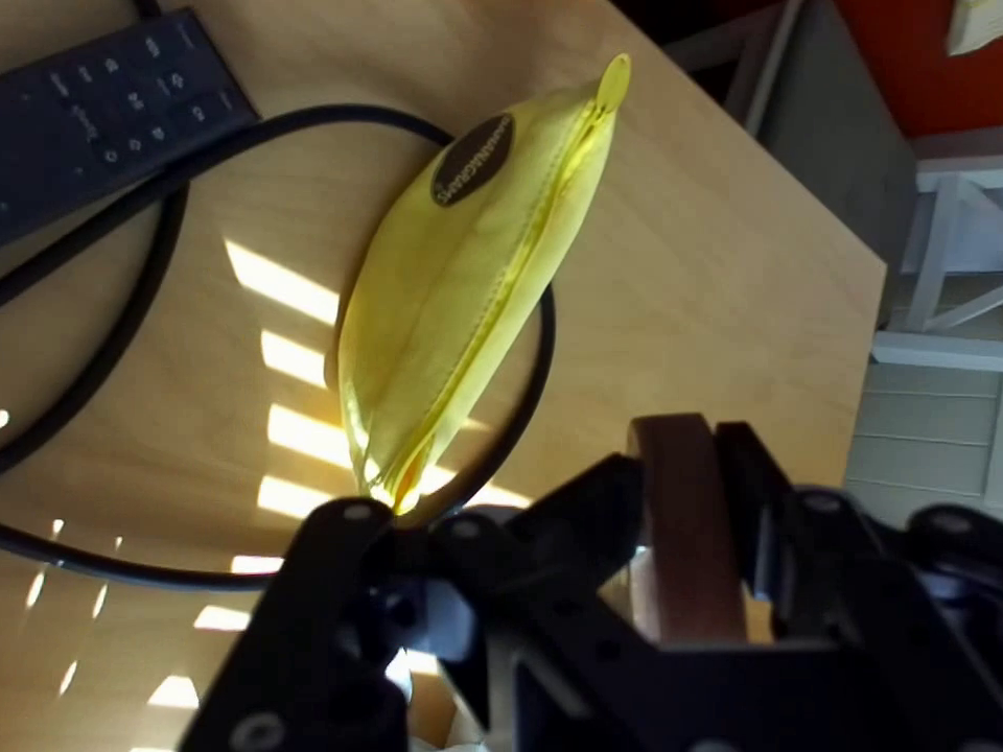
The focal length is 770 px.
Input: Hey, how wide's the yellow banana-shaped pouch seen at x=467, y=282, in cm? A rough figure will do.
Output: approximately 8 centimeters
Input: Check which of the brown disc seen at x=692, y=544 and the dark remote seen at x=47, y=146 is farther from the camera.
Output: the dark remote
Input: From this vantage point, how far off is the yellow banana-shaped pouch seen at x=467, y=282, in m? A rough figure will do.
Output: approximately 0.32 meters
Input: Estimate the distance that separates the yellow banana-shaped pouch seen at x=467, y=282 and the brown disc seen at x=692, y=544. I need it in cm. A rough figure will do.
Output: approximately 19 centimeters
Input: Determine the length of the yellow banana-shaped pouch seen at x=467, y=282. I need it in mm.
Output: approximately 185 millimeters
